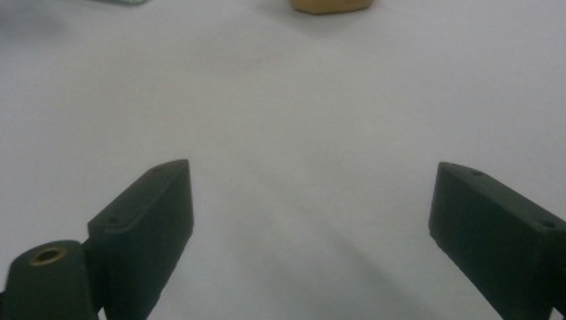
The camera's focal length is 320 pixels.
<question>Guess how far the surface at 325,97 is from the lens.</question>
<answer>19.9 centimetres</answer>
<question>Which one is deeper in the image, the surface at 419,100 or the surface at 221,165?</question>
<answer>the surface at 419,100</answer>
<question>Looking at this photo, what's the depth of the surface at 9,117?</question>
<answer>19.2 centimetres</answer>
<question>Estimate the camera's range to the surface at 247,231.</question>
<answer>14.3 centimetres</answer>
